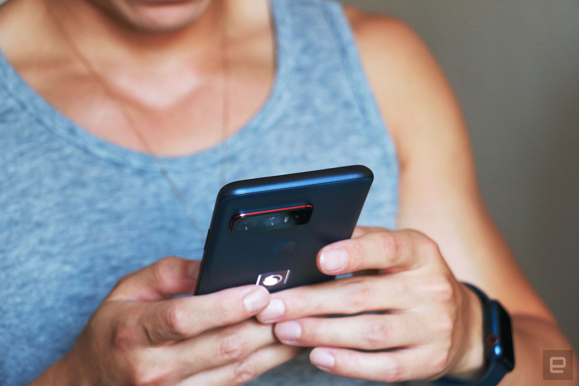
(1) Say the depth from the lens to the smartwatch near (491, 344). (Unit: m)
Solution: 0.470 meters.
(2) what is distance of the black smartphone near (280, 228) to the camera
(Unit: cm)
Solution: 36.3 centimeters.
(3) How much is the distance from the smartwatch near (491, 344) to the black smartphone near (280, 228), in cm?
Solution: 17.7 centimeters.
